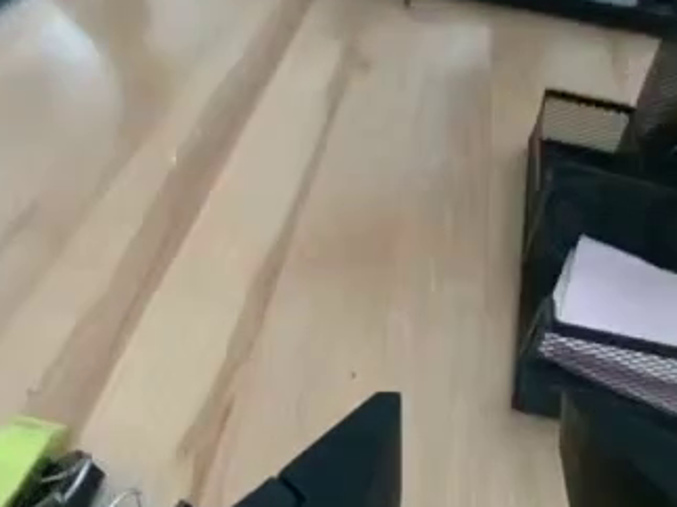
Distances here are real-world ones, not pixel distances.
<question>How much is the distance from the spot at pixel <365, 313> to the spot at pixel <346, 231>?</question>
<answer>Approximately 2.2 in.</answer>
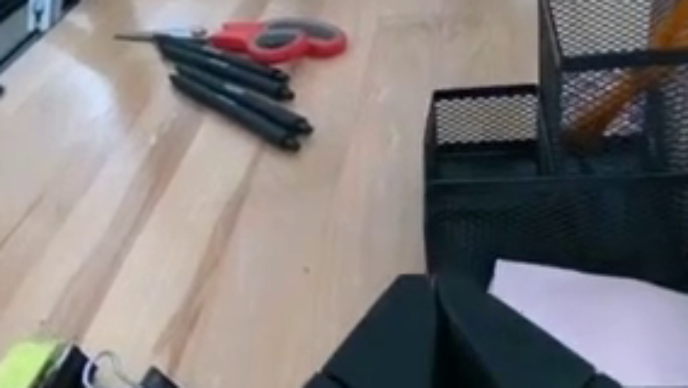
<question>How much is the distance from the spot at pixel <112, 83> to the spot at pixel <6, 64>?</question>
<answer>Approximately 4.4 in.</answer>
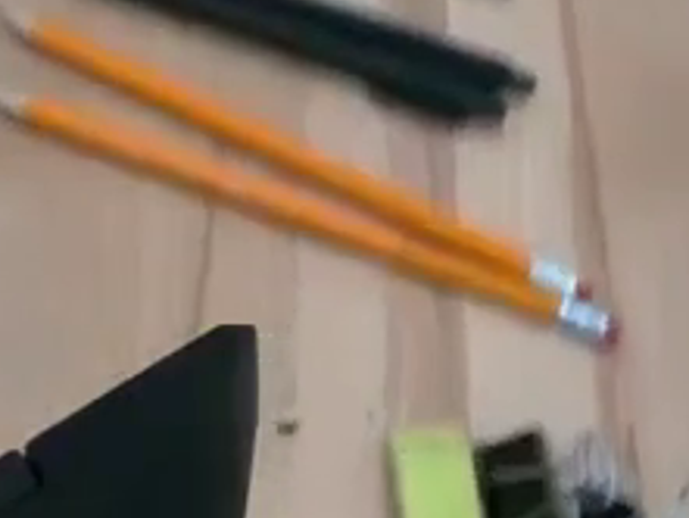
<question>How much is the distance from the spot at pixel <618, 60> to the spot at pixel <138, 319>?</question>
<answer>Approximately 7.5 in.</answer>
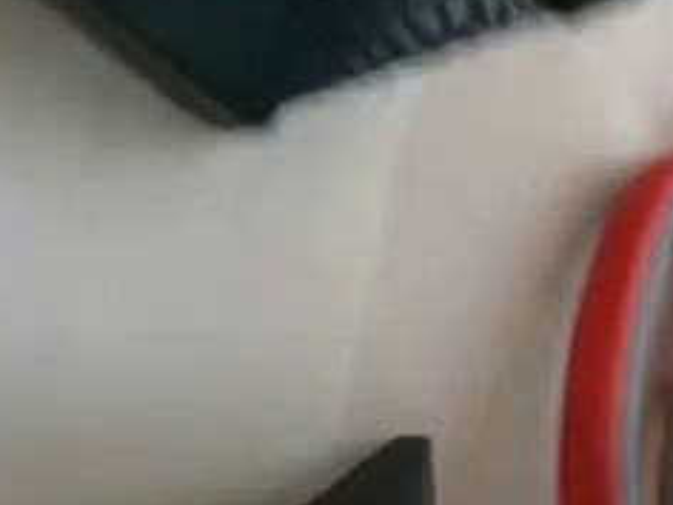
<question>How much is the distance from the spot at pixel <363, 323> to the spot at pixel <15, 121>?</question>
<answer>Approximately 1.6 in.</answer>
